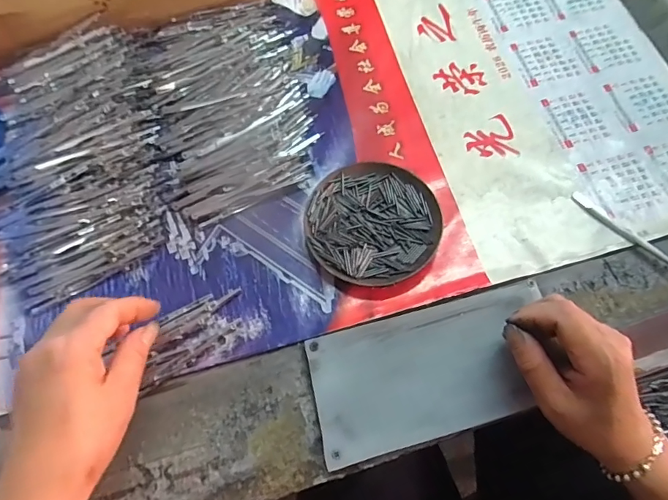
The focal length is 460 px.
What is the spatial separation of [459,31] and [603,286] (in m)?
0.322

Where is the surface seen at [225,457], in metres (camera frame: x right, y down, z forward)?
(-0.077, 0.151, 0.353)

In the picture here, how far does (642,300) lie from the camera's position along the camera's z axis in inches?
14.54

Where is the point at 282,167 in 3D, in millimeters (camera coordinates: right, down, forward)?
(-47, -78, 430)

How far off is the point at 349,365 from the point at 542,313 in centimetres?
14.8

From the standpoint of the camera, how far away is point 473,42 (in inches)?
19.55

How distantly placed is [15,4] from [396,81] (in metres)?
0.381

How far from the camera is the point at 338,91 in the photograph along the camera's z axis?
47.3cm

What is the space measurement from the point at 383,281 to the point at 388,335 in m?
0.043

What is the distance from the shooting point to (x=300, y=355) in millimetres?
376

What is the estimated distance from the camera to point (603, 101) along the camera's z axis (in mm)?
454

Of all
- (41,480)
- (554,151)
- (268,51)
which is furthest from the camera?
(268,51)

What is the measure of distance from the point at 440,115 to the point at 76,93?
0.350 m

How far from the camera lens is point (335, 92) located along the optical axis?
47.2cm

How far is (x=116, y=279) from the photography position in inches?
16.26

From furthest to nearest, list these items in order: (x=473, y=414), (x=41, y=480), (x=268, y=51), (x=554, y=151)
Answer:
(x=268, y=51) → (x=554, y=151) → (x=473, y=414) → (x=41, y=480)

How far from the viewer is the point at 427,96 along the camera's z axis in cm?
46.7

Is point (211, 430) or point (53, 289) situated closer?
point (211, 430)

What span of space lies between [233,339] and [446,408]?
0.174 meters

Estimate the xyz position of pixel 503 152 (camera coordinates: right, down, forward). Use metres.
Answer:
(0.167, -0.096, 0.434)

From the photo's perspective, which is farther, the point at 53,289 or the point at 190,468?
the point at 53,289

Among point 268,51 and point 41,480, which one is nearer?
point 41,480

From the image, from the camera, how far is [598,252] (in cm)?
37.8
